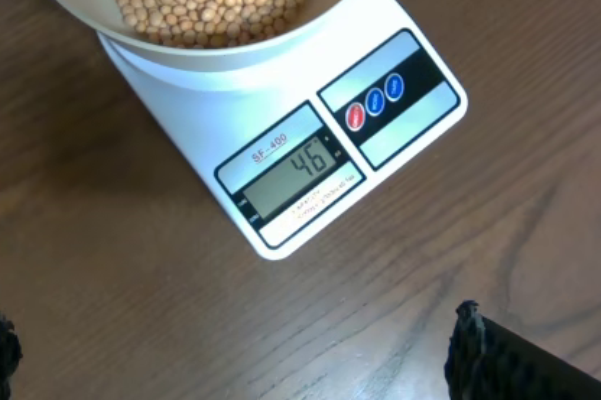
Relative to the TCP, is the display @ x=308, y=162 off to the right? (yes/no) yes
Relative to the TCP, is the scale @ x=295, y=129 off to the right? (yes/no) yes
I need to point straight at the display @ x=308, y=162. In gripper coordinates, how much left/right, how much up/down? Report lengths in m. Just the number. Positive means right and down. (0.040, 0.035)
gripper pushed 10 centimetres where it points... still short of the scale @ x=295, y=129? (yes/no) yes
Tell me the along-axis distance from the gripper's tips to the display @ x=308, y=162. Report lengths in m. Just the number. 0.165
